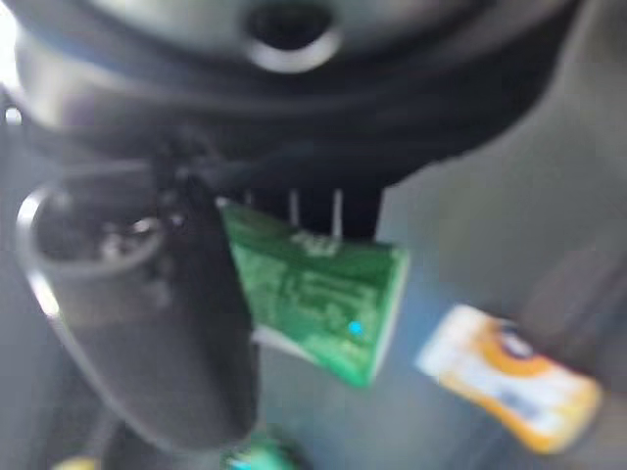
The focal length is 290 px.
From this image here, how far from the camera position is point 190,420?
0.244 feet

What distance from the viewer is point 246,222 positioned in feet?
0.32

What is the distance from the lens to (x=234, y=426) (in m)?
0.08

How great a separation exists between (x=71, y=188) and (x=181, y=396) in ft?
0.17

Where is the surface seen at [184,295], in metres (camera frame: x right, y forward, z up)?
(-0.027, 0.061, -0.010)

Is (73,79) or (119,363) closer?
(73,79)

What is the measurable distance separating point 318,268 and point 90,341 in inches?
2.18

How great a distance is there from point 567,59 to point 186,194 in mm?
295

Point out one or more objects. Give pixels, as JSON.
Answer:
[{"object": "green container", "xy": [313, 289]}]

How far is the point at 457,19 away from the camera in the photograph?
1.61 inches

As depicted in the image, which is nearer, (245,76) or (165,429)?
(245,76)

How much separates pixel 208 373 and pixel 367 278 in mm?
47

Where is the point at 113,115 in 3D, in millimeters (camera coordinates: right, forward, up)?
(-32, 47, 21)

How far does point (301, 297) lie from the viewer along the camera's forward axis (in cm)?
8.5

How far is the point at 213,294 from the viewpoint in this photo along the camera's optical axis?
66mm

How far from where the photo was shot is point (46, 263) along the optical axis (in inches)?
2.14

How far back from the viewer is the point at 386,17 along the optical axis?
4.0cm
